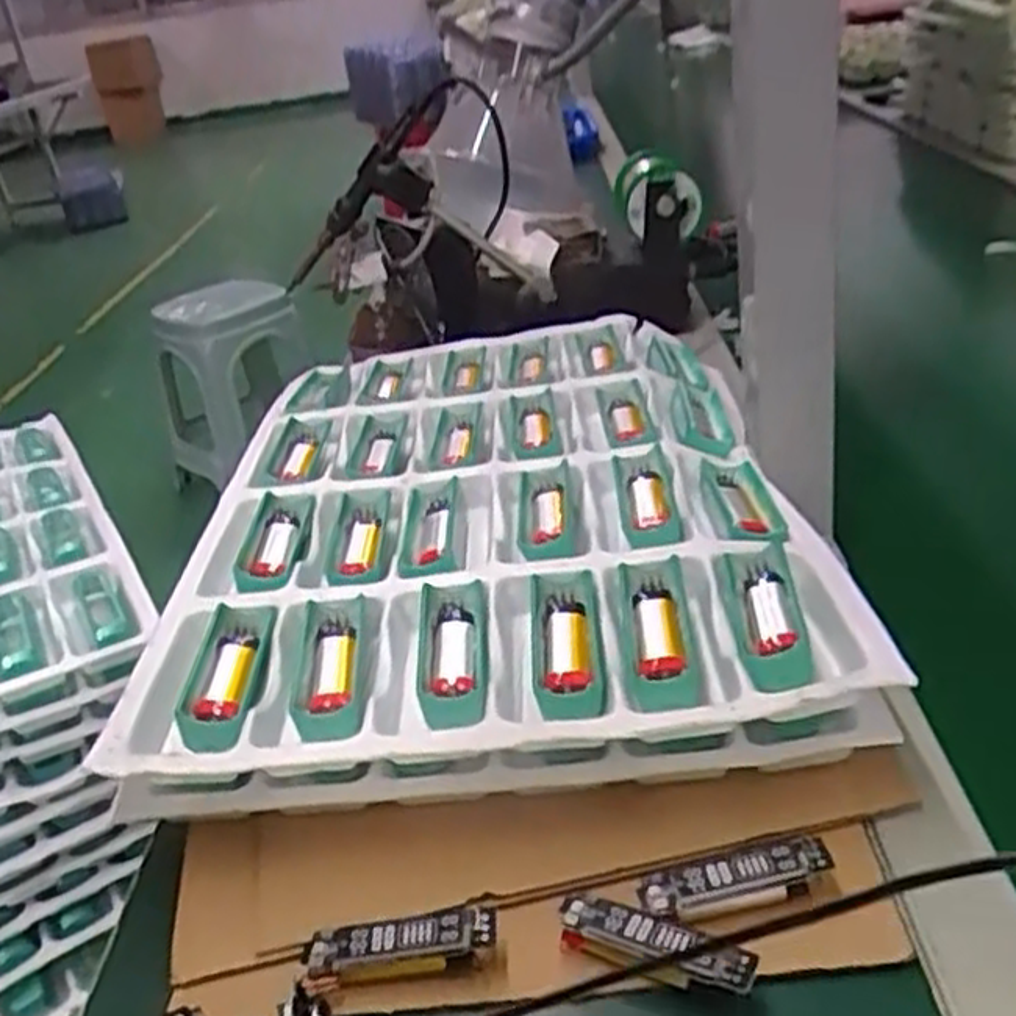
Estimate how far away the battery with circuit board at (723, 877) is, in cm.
37.7
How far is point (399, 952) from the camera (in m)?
0.36
